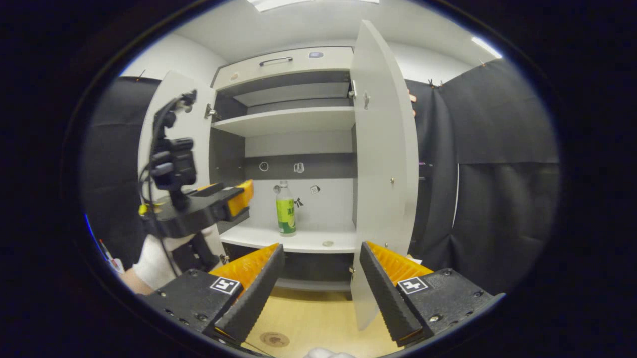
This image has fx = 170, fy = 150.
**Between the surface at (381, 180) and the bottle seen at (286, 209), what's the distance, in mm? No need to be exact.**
Looks like 366mm.

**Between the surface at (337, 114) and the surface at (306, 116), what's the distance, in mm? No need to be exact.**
Looks like 98mm.

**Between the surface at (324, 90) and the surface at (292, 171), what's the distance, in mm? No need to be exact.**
Looks like 419mm.

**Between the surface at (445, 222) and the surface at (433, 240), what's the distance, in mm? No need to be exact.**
Looks like 168mm.

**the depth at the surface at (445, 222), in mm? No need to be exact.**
Estimated at 828mm.

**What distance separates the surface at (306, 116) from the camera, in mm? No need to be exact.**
I'd say 468mm.

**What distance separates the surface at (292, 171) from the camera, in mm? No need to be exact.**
Its depth is about 689mm.

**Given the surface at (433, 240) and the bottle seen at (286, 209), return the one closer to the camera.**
The bottle seen at (286, 209) is in front.

